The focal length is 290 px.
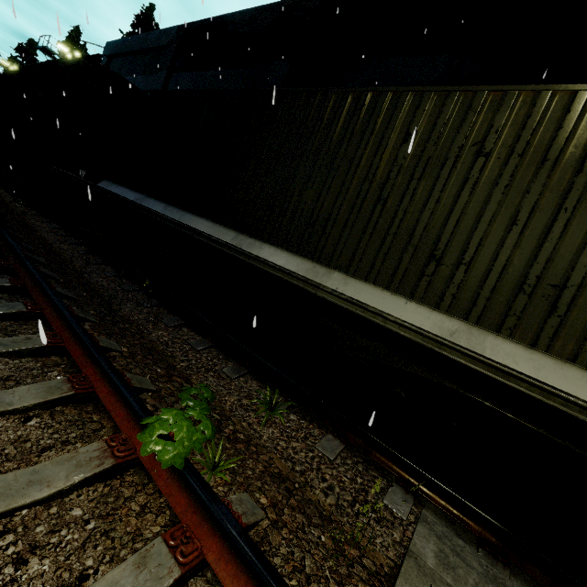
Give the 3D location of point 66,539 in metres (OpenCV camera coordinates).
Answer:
(-1.11, 1.21, 1.44)

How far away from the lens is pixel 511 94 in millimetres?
2979

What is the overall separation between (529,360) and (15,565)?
355 cm

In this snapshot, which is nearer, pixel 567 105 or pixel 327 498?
pixel 327 498

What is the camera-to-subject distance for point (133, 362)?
322cm

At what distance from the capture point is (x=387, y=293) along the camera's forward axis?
10.9 ft

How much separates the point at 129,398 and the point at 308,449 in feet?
5.89

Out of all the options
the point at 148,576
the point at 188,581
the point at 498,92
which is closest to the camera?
the point at 148,576

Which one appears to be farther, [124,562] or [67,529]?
[67,529]

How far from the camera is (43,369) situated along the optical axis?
254cm

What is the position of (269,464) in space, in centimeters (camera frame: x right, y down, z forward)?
(-22, 153, 262)

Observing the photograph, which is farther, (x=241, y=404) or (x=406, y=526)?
(x=241, y=404)

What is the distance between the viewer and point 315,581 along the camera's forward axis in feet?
5.63

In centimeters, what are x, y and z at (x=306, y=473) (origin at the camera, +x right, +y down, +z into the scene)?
(12, 166, 271)

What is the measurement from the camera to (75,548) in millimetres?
1427

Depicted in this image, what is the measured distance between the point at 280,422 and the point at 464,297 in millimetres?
2367

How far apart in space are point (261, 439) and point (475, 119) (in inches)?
158

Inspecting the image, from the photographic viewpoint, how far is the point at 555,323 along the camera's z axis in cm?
256

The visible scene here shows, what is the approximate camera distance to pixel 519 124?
2.93 meters

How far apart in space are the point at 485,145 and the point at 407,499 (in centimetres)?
358

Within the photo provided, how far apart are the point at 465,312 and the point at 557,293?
0.73 meters

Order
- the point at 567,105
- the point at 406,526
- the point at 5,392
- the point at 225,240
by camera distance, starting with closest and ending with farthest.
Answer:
the point at 5,392 < the point at 406,526 < the point at 567,105 < the point at 225,240

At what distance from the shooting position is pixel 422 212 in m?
3.30
